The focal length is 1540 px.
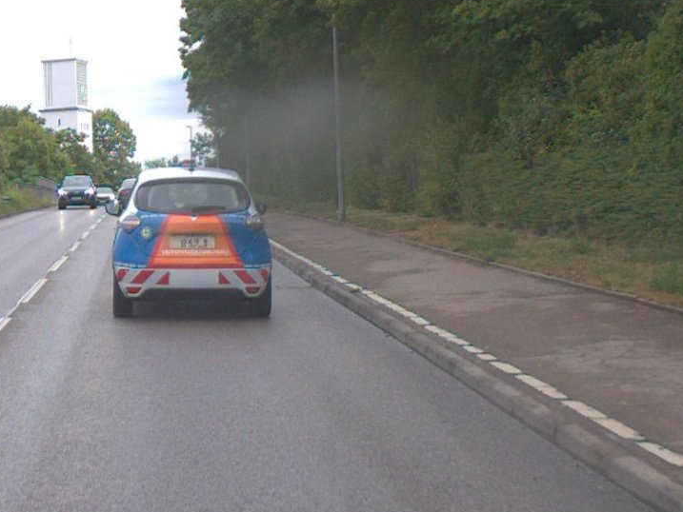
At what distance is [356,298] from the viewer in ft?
57.8

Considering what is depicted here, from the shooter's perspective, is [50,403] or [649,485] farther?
[50,403]

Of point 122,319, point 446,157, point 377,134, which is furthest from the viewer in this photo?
point 377,134

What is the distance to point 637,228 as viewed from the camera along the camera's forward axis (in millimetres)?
21631

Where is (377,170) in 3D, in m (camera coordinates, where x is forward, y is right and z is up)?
(42.73, 0.98, 2.26)

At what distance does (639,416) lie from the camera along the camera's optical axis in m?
9.19

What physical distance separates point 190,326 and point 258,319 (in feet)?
2.96

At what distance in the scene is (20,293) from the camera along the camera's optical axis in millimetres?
19306

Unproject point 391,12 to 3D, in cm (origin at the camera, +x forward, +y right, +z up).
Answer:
(3586, 115, 540)

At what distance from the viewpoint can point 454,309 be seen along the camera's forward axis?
50.6 feet

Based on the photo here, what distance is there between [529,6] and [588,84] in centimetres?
292

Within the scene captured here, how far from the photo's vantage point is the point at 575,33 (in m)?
29.0

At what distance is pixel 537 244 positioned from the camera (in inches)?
904

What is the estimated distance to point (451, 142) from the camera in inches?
1302

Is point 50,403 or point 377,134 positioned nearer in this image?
point 50,403

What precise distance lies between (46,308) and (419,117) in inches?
901

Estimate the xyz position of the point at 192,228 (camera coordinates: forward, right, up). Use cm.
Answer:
(1544, -149, 26)

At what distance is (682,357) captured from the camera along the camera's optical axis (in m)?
11.4

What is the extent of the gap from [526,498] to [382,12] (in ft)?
95.8

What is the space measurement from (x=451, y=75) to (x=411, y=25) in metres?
3.29

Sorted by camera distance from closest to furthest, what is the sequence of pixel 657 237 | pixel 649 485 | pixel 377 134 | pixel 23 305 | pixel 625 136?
pixel 649 485 → pixel 23 305 → pixel 657 237 → pixel 625 136 → pixel 377 134

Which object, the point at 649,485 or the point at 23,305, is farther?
the point at 23,305

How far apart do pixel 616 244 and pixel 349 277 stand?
3.73 meters
